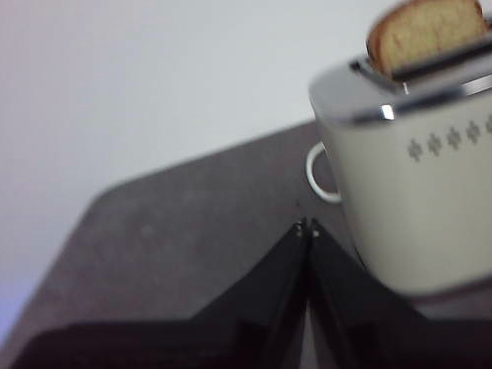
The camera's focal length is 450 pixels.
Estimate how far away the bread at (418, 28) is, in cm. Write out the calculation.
Actual size ≈ 9.8 cm
Edge pixels: (368, 50), (478, 3)
Size in the image = √((478 − 368)² + (50 − 3)²) = 120 px
Depth = focal length × actual size ÷ size in the image = 450 × 9.8 ÷ 120 = 36.8 cm
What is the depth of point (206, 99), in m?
0.785
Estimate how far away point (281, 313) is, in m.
0.083
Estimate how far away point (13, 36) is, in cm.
70.0
